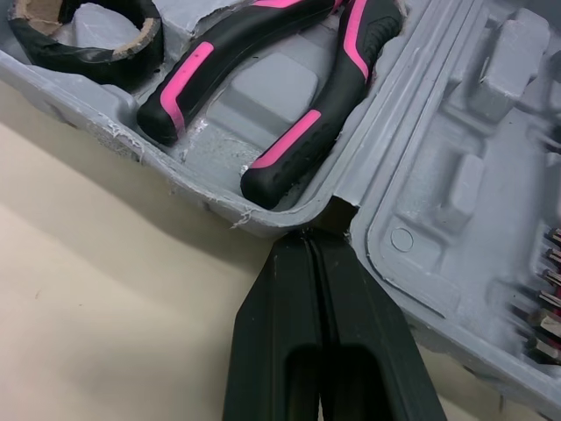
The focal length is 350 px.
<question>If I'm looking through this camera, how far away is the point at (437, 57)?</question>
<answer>About 126 millimetres</answer>
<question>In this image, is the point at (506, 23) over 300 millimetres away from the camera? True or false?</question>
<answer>False</answer>
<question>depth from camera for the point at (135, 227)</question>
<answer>About 102 millimetres</answer>
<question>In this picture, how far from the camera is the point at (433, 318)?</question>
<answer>About 84 millimetres</answer>
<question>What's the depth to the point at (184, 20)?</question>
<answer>About 114 millimetres</answer>
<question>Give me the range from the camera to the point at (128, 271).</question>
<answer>About 97 millimetres</answer>
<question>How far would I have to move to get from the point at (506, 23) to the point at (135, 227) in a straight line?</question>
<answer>About 170 millimetres</answer>
